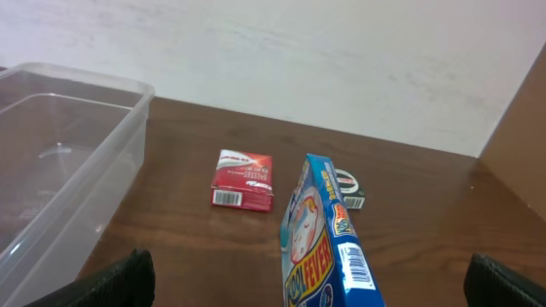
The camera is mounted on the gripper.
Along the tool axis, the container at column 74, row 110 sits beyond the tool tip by 27.8cm.
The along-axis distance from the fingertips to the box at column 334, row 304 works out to 6.4cm.
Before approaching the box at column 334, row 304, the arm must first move 1.5cm right and 8.5cm down.
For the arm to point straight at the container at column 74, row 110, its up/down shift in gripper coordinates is 2.5cm down.
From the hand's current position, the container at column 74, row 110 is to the left.
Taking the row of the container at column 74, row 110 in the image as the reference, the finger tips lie below it.
